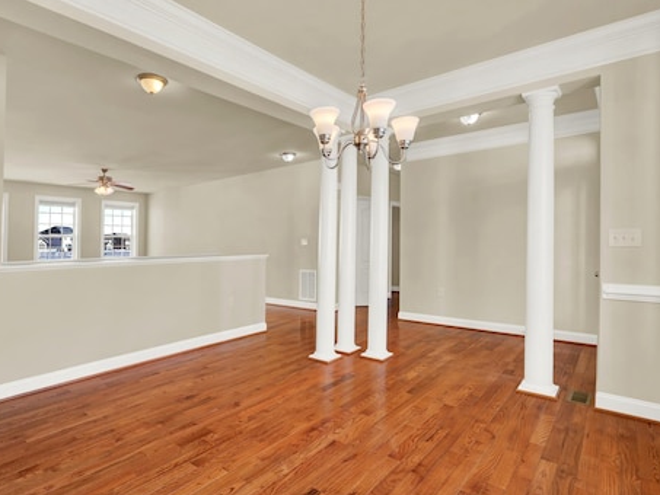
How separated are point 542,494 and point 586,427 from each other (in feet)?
3.47

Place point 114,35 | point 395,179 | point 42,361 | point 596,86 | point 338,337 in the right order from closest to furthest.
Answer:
1. point 114,35
2. point 42,361
3. point 596,86
4. point 338,337
5. point 395,179

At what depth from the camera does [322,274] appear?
434 centimetres

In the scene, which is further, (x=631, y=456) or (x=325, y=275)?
(x=325, y=275)

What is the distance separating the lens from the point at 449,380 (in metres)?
3.70

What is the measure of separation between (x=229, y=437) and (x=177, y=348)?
204 centimetres

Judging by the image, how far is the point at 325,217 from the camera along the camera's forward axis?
4.32m

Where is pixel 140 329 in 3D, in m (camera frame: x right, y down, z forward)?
(-1.99, 0.86, 3.81)

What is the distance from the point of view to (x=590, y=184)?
5122 mm

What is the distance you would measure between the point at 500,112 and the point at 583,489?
3922 mm

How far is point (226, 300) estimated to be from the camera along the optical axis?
4.87 meters

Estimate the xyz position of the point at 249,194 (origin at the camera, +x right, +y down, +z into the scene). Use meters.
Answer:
(-1.79, -1.16, 8.21)

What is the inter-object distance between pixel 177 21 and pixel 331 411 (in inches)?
117

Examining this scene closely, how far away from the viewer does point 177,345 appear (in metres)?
4.18

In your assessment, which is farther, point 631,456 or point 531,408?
point 531,408

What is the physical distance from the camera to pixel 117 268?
3.62m

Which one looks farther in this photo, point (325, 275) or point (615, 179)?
point (325, 275)

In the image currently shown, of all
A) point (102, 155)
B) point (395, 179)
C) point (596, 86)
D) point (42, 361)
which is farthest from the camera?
point (395, 179)

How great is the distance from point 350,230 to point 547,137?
6.62 ft

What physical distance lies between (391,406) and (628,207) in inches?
89.7

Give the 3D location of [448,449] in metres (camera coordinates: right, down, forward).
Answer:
(0.69, 1.23, 2.49)

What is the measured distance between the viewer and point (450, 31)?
292 cm

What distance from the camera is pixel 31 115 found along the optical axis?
416 centimetres
